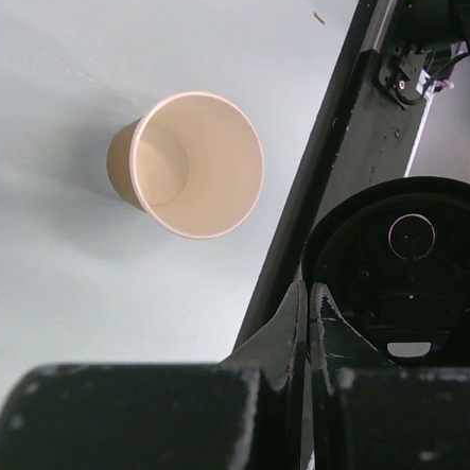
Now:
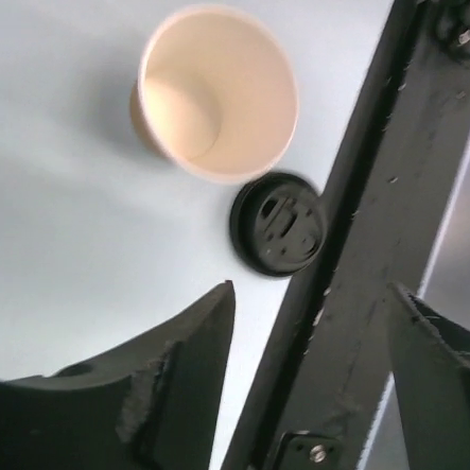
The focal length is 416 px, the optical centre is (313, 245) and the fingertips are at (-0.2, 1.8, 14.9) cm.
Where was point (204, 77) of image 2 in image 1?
[176, 133]
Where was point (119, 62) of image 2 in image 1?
[98, 120]
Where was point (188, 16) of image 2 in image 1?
[175, 98]
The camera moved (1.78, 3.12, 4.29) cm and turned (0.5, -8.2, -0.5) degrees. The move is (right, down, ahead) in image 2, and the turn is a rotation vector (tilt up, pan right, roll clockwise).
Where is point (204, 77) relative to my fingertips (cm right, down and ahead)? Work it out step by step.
In image 1: (176, 133)
Lens distortion: small
Without the rotation = (176, 133) rotated by (-0.5, 8.2, 0.5) degrees = (241, 140)
Shift in y = 140 - 77 = 63 px
Pixels from centre = 140 - 245 = -105 px
Depth = (focal length * move down - pixels from centre * move ahead) / shift = (416 * 3.12 - (-105) * 4.29) / 63 = (1297.92 - (-450.45)) / 63 = 1748.37 / 63 = 27.8 cm
Right of the camera = (x - centre x) * depth / focal length = (204 - 313) * 27.8 / 416 = -7.3 cm
Down from the camera = (y - centre y) * depth / focal length = (77 - 245) * 27.8 / 416 = -11.2 cm
From the fingertips = (right, down, depth) - fingertips = (-7.3, -11.2, 27.8) - (-0.2, 1.8, 14.9) = (-7.1, -13.0, 12.9) cm
Would the fingertips close on that exact spot? no
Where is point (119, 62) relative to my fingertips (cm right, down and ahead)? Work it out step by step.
In image 1: (98, 120)
Lens distortion: small
Without the rotation = (98, 120) rotated by (-0.5, 8.2, 0.5) degrees = (170, 130)
Shift in y = 130 - 62 = 68 px
Pixels from centre = 130 - 245 = -115 px
Depth = (focal length * move down - pixels from centre * move ahead) / shift = (416 * 3.12 - (-115) * 4.29) / 68 = (1297.92 - (-493.35)) / 68 = 1791.27 / 68 = 26.3 cm
Right of the camera: about -12.4 cm
Down from the camera: about -11.7 cm
From the fingertips = (right, down, depth) - fingertips = (-12.4, -11.7, 26.3) - (-0.2, 1.8, 14.9) = (-12.2, -13.5, 11.4) cm
Would the fingertips close on that exact spot? no
